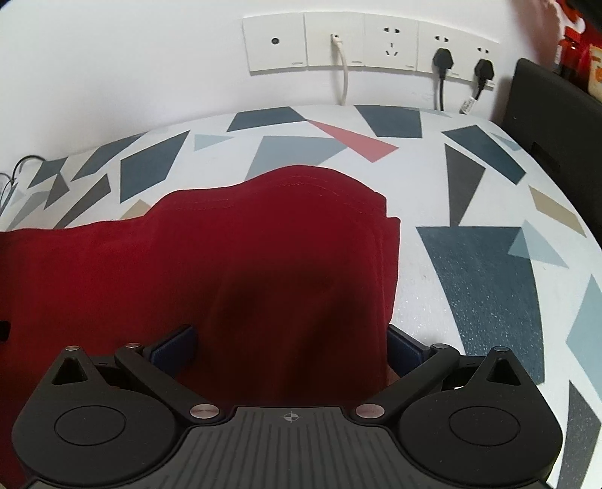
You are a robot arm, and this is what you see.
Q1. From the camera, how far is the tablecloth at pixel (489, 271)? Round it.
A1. ~17 cm

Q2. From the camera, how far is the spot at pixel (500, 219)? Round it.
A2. ~21 cm

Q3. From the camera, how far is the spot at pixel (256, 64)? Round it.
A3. ~34 cm

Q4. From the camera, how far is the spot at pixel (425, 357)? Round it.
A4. ~9 cm

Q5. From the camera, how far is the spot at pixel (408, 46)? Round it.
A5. ~30 cm

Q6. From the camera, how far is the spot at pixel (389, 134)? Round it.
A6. ~31 cm

